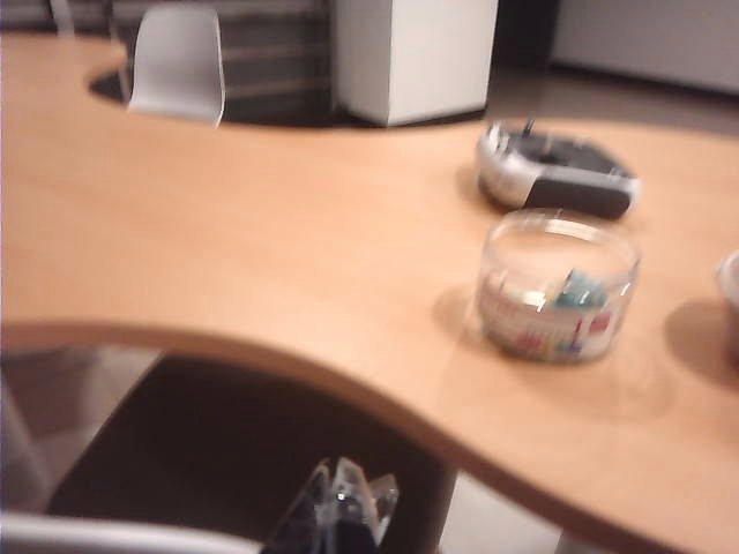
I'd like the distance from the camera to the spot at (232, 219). 0.517 m
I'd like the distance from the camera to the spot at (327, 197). 0.567 m
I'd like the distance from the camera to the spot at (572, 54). 5.313 m
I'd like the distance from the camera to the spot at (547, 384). 0.326 m
